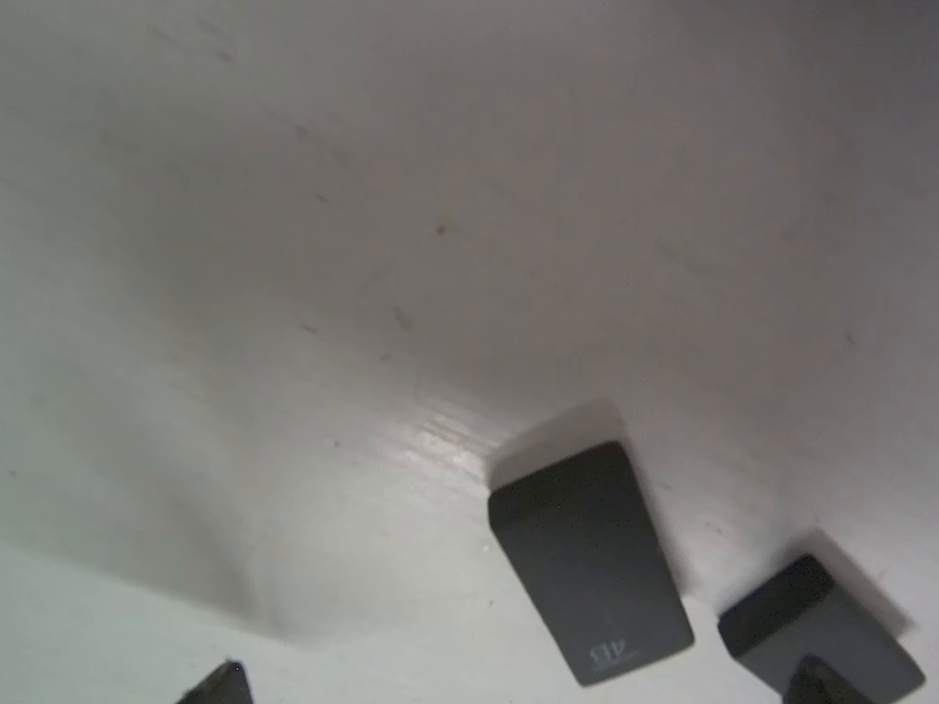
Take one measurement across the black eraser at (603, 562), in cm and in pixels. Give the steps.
Real size: about 2.5 cm
Edges: (528, 594), (657, 540)
Size in pixels = sqrt((657 - 528)^2 + (594 - 540)^2) = 140 px
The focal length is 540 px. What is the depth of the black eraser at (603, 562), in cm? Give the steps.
Depth = focal length * real size / size in pixels = 540 * 2.5 / 140 = 9.6 cm
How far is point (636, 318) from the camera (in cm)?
8.4
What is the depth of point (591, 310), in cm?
8.2
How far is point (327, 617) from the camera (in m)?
0.10
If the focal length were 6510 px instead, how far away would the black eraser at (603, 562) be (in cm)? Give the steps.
Depth = focal length * real size / size in pixels = 6510 * 2.5 / 140 = 116.2 cm
